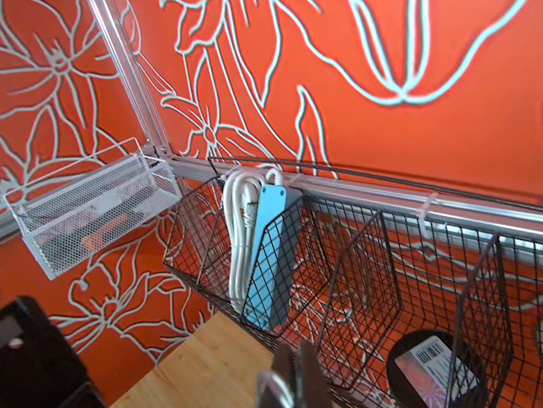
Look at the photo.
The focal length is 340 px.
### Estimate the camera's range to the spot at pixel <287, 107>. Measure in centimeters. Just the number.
42.7

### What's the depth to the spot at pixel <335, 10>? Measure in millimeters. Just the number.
307

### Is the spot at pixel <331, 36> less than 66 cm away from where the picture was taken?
Yes.

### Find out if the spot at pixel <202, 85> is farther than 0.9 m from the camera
No.

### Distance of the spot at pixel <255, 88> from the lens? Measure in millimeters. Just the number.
460

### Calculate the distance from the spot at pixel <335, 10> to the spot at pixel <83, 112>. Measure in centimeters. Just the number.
60.4

